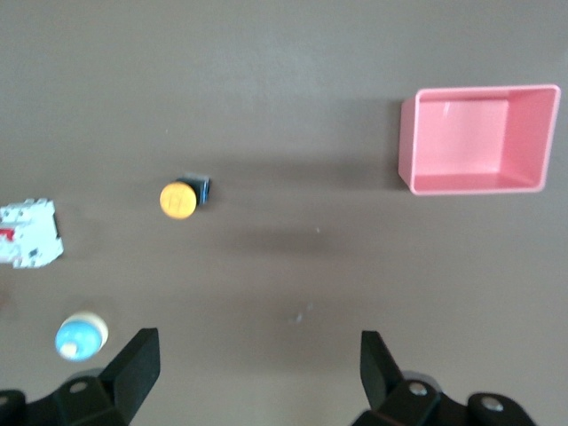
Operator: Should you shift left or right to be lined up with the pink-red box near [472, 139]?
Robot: right
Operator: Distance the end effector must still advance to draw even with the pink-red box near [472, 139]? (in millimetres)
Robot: 273 mm
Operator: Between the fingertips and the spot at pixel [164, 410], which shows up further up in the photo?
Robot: the fingertips
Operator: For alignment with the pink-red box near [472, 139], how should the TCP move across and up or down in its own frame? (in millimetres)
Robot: right: 245 mm; up: 121 mm
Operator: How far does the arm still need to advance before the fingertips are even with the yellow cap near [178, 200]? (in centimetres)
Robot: 21.3 cm
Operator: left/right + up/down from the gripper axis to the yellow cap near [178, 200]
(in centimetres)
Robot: left: 10.2 cm; up: 5.1 cm
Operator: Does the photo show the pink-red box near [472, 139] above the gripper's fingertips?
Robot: yes
